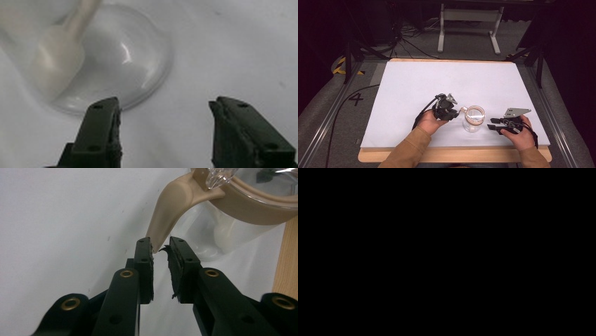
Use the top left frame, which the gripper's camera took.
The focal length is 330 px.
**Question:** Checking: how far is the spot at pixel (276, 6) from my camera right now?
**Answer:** Approx. 0.181 meters

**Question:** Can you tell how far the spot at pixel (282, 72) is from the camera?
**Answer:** Approx. 0.158 meters

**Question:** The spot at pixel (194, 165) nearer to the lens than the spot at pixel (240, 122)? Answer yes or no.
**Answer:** No

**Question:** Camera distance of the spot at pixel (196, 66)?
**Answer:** Approx. 0.164 meters

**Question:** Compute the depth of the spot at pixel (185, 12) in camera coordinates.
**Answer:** Approx. 0.185 meters

